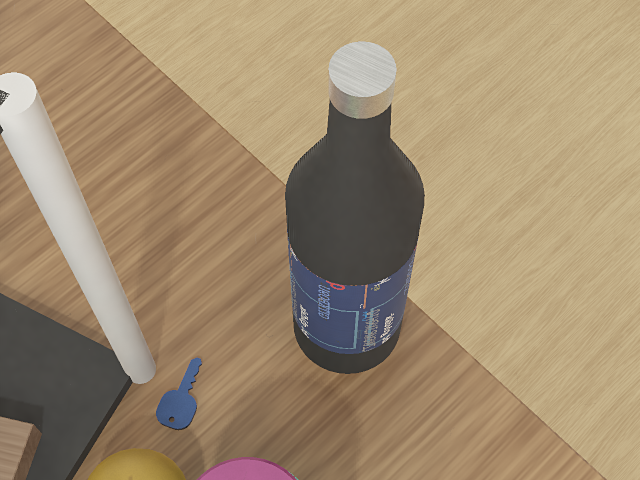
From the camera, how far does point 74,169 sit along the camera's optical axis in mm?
777

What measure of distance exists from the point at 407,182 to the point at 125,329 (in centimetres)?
20.3

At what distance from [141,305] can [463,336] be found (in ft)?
2.925

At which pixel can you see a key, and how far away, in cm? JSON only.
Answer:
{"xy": [179, 401], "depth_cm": 69.2}

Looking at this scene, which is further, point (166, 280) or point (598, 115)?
point (598, 115)

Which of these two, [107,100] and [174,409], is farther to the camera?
[107,100]

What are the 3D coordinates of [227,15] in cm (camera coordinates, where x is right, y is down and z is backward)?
(-16.4, -39.9, -181.5)

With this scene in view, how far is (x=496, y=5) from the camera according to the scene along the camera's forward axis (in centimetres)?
182.5

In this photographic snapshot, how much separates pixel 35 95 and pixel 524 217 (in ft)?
4.274

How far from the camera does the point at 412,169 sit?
21.39 inches

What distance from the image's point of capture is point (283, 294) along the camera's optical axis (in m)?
0.731

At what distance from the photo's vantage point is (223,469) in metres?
0.574

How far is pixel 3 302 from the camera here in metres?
0.715

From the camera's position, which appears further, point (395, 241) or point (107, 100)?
point (107, 100)

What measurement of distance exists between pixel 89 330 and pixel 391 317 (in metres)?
0.223

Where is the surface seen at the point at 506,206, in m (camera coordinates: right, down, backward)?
(0.300, -0.054, -1.643)

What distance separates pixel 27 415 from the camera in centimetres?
67.9

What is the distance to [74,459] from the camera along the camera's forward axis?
2.183ft
